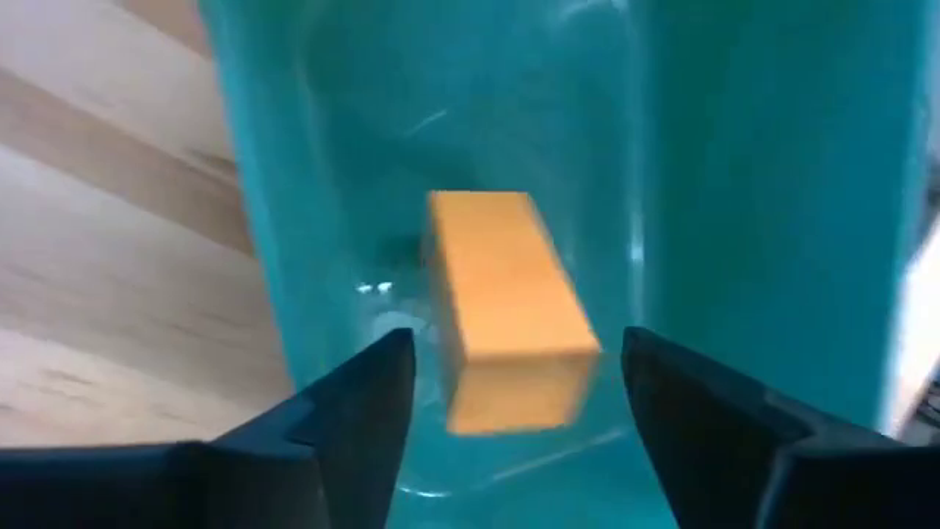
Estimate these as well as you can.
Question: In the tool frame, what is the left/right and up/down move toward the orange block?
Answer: left: 0.005 m, up: 0.014 m

